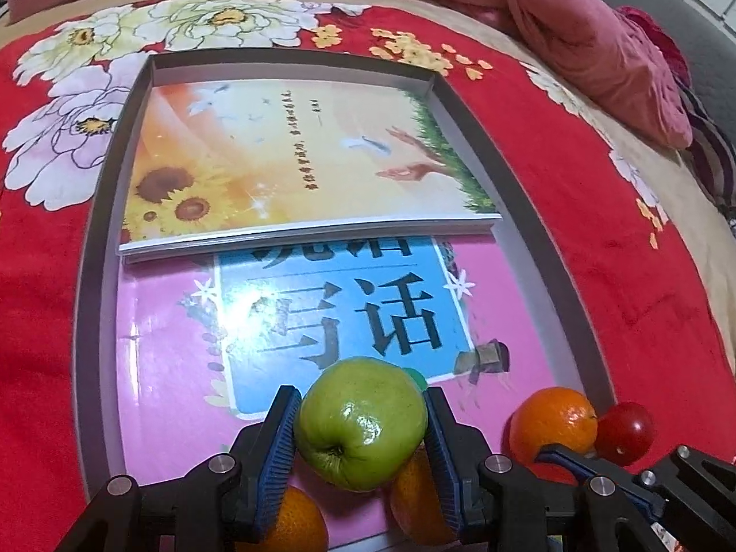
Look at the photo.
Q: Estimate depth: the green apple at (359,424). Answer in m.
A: 0.089 m.
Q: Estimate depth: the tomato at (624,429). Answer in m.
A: 0.116 m.
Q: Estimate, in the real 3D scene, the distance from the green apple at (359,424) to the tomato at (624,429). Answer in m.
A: 0.119 m.
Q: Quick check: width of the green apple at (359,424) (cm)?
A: 3.5 cm.
